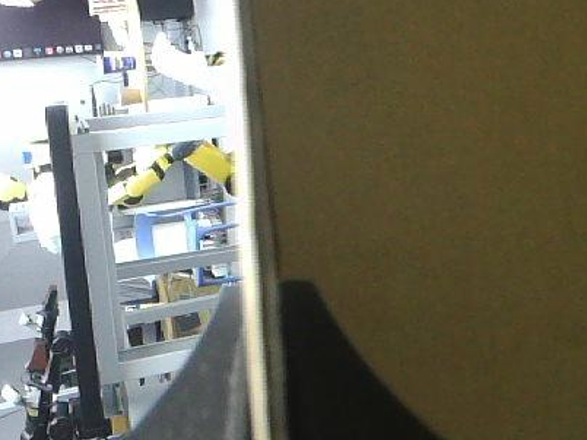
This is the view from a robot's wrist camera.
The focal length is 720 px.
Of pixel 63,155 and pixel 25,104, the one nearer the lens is pixel 63,155.
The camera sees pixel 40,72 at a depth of 16.3 feet.
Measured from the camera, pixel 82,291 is 6.0 feet away.
